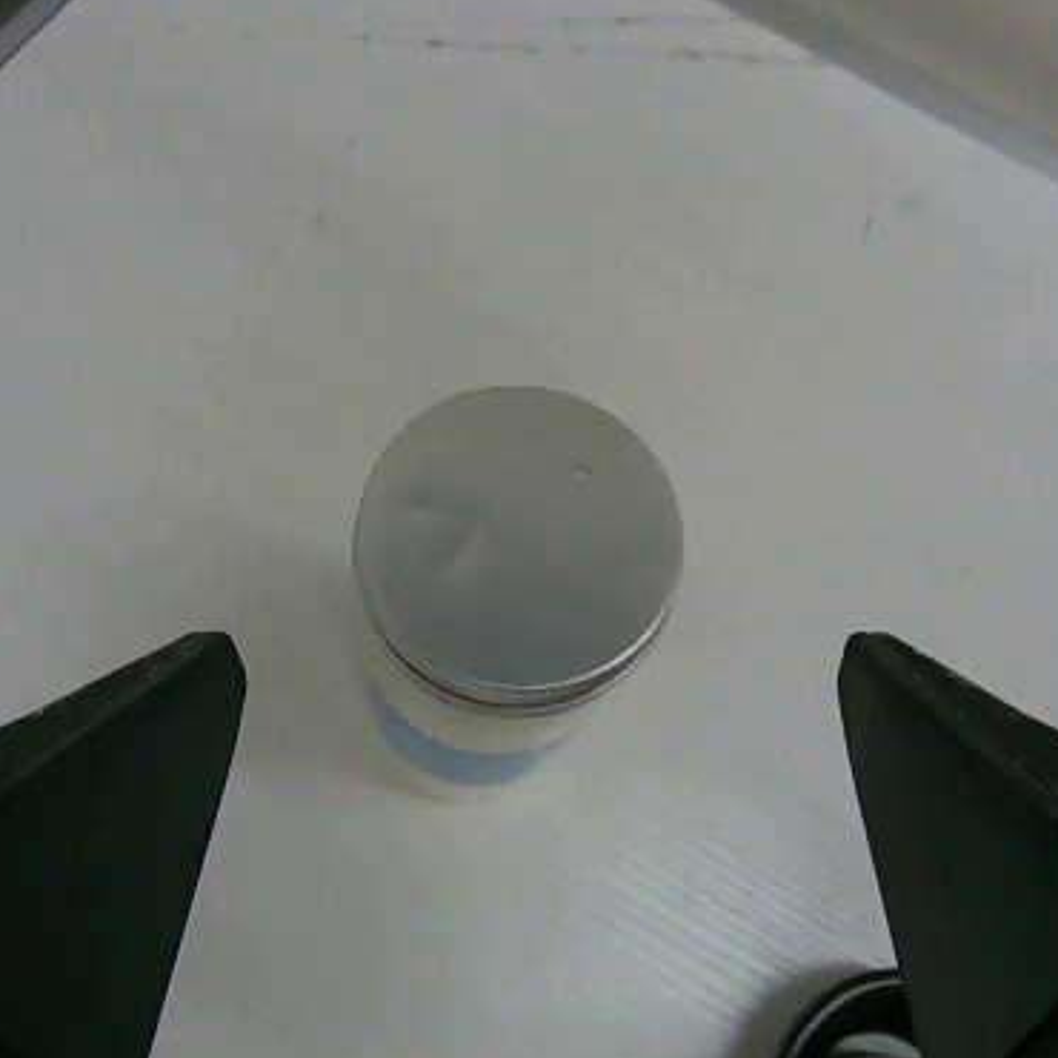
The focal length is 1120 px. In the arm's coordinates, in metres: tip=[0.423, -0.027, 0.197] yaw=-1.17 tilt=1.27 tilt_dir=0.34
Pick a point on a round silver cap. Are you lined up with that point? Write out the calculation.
Round silver cap: pixel (518, 521)
Where the gripper would land if it went straight down: (485, 751)
Offset right in the picture ≈ 0.002 m
Offset up in the picture ≈ 0.034 m
Picture right, in the arm's axes = (cos(yaw), sin(yaw)) = (cos(-1.17), sin(-1.17)) = (0.390, -0.921)
Picture up, in the arm's axes = (-sin(yaw), cos(yaw)) = (0.921, 0.390)
Move = offset right × picture right + offset up × picture up = 0.002 × (0.390, -0.921) + 0.034 × (0.921, 0.390) = (0.032, 0.011) m
Target = tip + move = (0.423, -0.027) + (0.032, 0.011) = (0.455, -0.016) m
Length of the move = √(0.032² + 0.011²) = 0.034 m
Lined up (within 0.02 m)? 0.034 ≥ 0.02, so no
